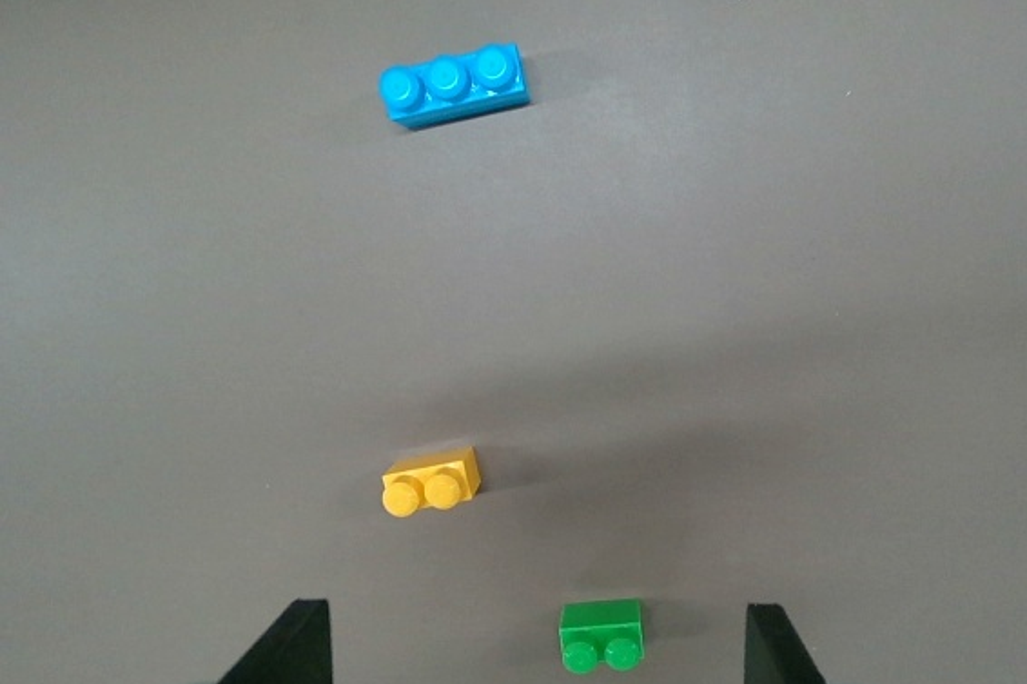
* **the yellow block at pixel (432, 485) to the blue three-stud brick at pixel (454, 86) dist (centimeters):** 27.3
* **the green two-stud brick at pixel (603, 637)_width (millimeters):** 63
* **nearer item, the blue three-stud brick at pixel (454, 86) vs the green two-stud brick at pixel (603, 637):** blue three-stud brick
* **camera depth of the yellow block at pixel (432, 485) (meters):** 0.499
